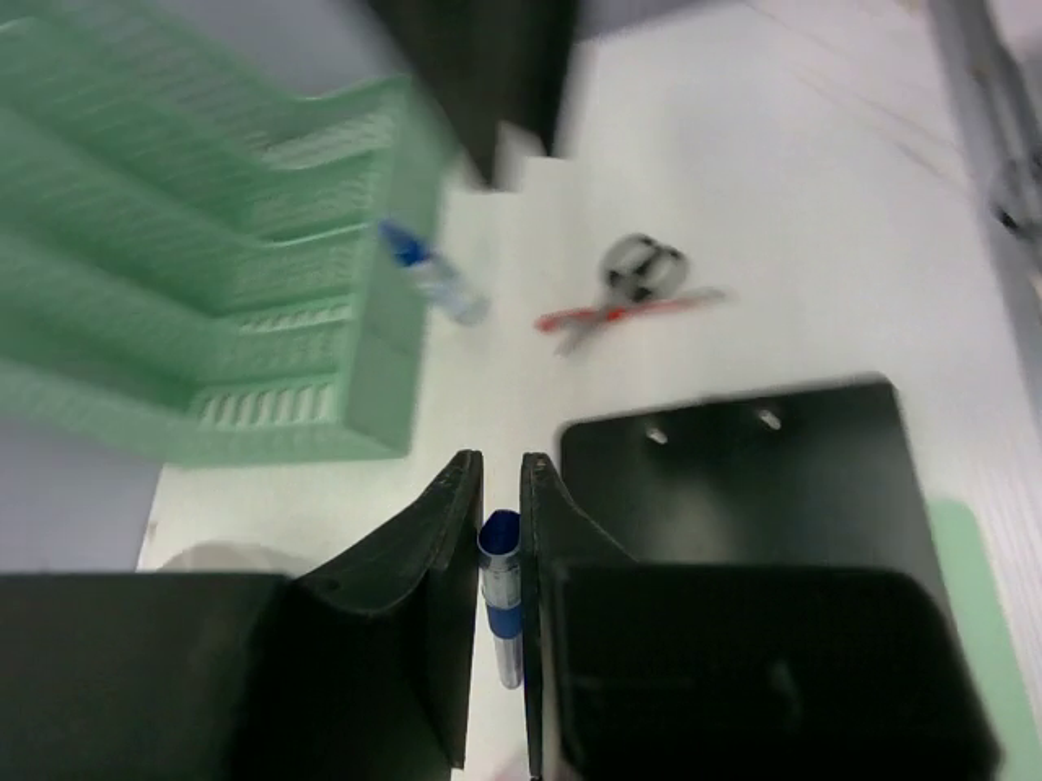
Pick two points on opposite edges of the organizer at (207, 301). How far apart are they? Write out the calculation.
Actual size ≈ 36.5 cm
Edges: (226, 52), (226, 462)
Apparent size = 462 − 52 = 410 px
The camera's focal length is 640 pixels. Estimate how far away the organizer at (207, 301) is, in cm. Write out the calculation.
Distance = focal length × actual size / apparent size = 640 × 36.5 / 410 = 57.0 cm
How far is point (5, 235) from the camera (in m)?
0.448
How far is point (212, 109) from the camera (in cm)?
59.9
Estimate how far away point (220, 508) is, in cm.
57.2
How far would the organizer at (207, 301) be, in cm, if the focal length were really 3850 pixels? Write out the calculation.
Distance = focal length × actual size / apparent size = 3850 × 36.5 / 410 = 342.7 cm
